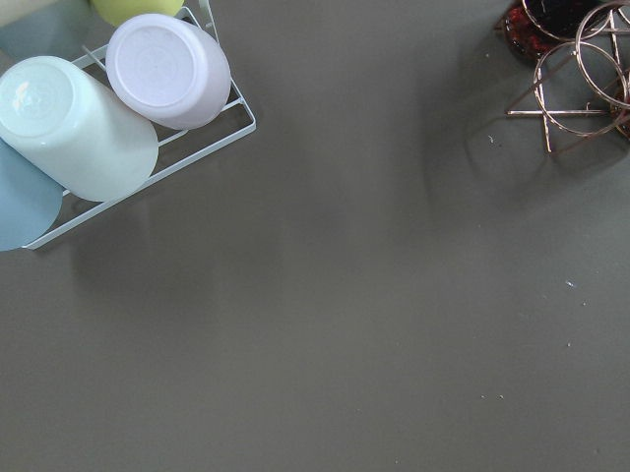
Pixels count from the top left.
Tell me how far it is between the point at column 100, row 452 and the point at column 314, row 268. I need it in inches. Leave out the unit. 9.3
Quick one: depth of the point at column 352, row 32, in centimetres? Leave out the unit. 44.6
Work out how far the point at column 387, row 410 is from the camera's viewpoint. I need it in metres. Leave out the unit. 0.403
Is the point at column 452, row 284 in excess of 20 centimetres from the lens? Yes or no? Yes.
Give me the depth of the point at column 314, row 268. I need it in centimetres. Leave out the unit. 41.4
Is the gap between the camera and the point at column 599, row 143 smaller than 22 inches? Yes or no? Yes.
